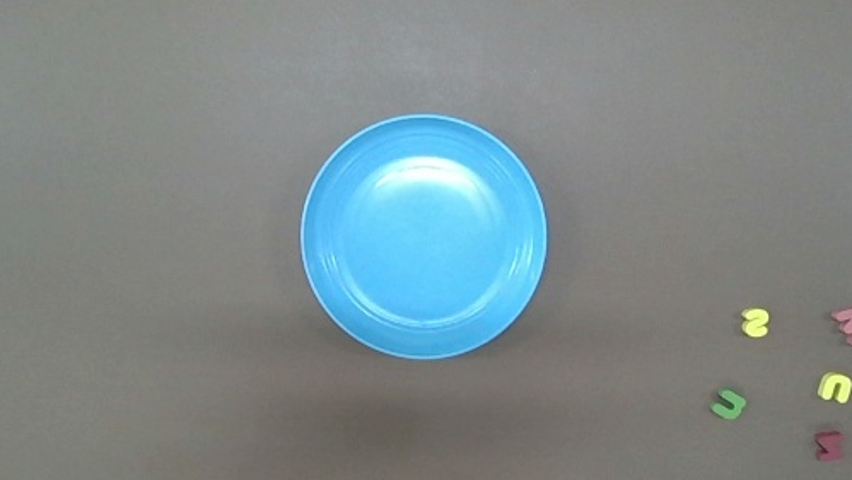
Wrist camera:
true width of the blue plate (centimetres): 19.7
